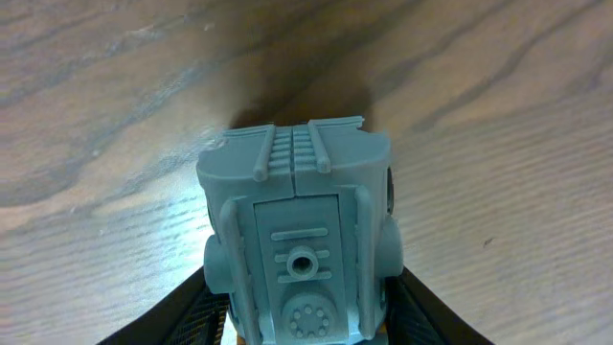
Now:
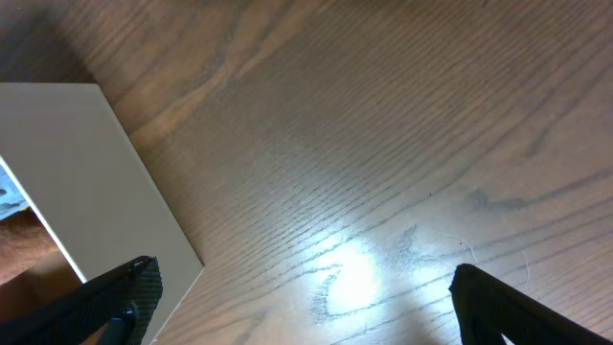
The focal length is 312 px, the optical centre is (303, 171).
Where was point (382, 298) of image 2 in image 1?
out of view
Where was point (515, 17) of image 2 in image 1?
[511, 267]
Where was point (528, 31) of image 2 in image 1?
[516, 285]
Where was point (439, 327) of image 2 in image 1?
out of view
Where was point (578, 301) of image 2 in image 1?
out of view
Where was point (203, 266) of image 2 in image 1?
out of view
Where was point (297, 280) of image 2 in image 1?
out of view
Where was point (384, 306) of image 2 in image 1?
out of view
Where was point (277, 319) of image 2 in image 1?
out of view
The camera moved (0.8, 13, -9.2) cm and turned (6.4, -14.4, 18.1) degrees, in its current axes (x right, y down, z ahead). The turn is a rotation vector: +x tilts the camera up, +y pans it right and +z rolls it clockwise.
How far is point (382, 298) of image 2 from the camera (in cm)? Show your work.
Same point in image 1: out of view, so can't triangulate
Depth by eye ≈ 28.0 cm
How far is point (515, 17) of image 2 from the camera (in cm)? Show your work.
Same point in image 1: (511, 267)
Lens distortion: small
With the camera's turn undone = (511, 267) rotated by (-6.4, 14.4, -18.1) degrees = (696, 231)
Disparity in y = 231 − 17 = 214 px
Pixels from centre = 231 − 171 = 60 px
Depth = (focal length × move down − pixels from centre × move ahead) ÷ disparity = (312 × 13 − 60 × (-9.2)) ÷ 214 = (4056 − (-552)) ÷ 214 = 4608 ÷ 214 = 21.5 cm
